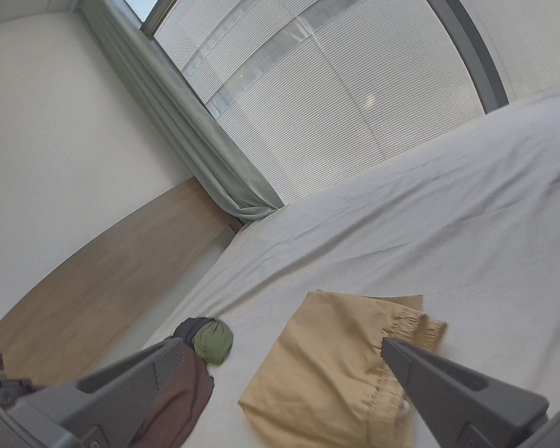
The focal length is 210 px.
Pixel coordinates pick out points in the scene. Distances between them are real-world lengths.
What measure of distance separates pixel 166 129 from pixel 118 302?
1.031 meters

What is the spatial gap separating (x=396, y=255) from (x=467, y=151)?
0.491 meters

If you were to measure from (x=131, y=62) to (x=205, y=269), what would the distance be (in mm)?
1435

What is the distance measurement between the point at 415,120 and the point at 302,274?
97.1 cm

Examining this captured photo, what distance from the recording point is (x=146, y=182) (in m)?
1.120

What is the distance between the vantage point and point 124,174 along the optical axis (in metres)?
1.028

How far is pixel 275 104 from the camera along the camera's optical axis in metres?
1.129

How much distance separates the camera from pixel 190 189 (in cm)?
126.5

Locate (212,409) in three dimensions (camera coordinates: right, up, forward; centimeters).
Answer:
(-12.9, -34.9, 31.0)

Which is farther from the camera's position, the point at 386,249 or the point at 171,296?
the point at 171,296

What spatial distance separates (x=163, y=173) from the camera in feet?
3.993

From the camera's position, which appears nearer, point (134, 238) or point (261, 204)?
point (134, 238)

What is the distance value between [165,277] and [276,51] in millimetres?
1308

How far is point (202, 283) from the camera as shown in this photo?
37.50 inches

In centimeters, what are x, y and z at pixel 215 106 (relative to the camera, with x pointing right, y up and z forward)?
(-41.1, 75.5, 124.9)

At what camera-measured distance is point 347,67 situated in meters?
0.904

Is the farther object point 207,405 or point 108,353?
point 108,353

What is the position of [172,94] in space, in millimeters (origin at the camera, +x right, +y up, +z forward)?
(-635, 769, 1081)

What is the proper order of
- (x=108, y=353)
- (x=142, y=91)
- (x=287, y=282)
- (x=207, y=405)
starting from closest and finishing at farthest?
1. (x=207, y=405)
2. (x=287, y=282)
3. (x=108, y=353)
4. (x=142, y=91)

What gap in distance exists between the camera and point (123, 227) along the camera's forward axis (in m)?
0.891

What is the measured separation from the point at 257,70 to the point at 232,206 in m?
0.814

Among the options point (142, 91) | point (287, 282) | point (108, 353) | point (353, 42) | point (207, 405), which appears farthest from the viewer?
point (142, 91)

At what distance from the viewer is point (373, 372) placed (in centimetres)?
18.7
